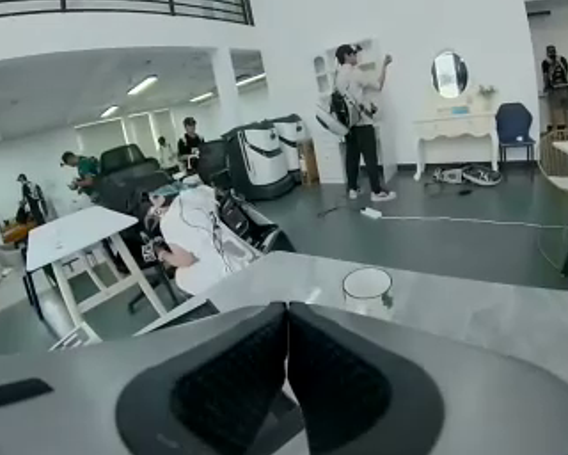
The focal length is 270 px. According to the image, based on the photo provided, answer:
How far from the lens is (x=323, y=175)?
382.5cm

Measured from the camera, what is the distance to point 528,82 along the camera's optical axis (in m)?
2.128

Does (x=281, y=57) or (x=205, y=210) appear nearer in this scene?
(x=205, y=210)

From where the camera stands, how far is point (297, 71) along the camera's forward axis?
367.3 cm

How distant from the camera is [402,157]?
11.243 feet

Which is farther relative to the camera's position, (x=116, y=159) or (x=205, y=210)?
(x=116, y=159)

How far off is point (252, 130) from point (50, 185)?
18.929ft

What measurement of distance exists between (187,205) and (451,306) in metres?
1.298

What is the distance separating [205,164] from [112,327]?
2.058 metres

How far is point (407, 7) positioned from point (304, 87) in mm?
1874

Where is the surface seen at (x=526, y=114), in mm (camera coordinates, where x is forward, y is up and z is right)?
(2228, 1157, 2785)

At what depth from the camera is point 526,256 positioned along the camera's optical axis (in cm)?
143.9

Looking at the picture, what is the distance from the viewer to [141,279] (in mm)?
1502

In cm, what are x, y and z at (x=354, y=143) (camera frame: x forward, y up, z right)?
(276.1, 90.5, 77.2)

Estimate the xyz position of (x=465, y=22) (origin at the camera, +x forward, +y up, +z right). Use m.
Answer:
(2.203, 2.336, 2.196)

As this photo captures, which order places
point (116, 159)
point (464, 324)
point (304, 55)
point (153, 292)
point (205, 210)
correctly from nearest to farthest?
1. point (464, 324)
2. point (205, 210)
3. point (153, 292)
4. point (116, 159)
5. point (304, 55)

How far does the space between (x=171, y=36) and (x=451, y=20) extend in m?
3.626

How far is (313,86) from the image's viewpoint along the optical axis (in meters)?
3.641

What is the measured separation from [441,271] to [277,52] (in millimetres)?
3899

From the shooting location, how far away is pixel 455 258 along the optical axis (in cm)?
170.0

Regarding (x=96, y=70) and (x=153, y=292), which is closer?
(x=153, y=292)

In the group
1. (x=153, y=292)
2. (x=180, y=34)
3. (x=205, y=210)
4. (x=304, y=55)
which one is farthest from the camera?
(x=304, y=55)

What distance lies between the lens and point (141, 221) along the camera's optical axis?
66.81 inches
